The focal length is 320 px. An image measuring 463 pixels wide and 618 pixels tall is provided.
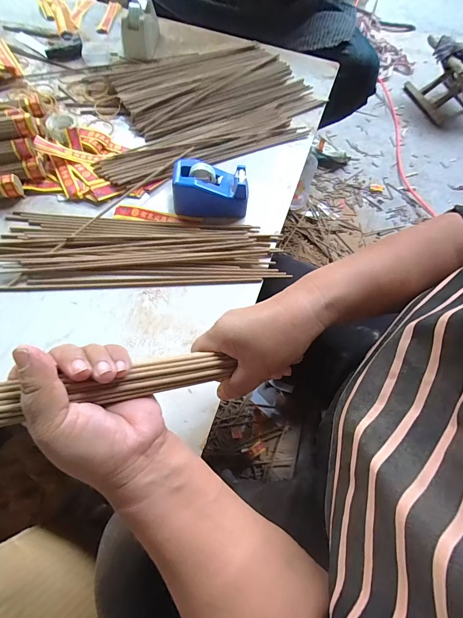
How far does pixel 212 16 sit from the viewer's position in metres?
0.775

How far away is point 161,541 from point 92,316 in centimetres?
24.5

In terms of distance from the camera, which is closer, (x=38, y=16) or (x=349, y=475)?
(x=349, y=475)

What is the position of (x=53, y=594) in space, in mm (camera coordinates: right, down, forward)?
(-171, 276, 303)

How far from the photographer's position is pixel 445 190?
3.633 feet

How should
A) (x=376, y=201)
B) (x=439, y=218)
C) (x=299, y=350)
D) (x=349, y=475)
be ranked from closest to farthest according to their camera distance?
(x=349, y=475) → (x=299, y=350) → (x=439, y=218) → (x=376, y=201)

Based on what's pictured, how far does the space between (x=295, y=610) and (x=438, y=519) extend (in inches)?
4.72

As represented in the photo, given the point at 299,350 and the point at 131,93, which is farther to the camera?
the point at 131,93

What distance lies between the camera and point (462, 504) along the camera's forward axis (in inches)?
5.65

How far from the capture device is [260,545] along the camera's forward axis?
217 mm

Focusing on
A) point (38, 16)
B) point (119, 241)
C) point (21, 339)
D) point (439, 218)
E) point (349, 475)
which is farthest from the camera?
point (38, 16)

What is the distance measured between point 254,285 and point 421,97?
142.9 centimetres

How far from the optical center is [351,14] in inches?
31.30

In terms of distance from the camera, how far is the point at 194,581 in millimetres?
196

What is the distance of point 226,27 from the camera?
2.547 ft

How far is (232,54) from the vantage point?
61.8 cm

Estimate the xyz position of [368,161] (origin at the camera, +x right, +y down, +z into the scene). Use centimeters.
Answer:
(49.0, -53.0, 115.0)

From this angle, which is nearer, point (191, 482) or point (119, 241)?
point (191, 482)

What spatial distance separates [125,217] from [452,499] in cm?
43.0

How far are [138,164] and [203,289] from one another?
0.221m

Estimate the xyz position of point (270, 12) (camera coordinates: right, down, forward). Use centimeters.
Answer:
(8.8, -67.7, 73.5)

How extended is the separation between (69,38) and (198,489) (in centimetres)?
78.8

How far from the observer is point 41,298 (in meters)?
0.370
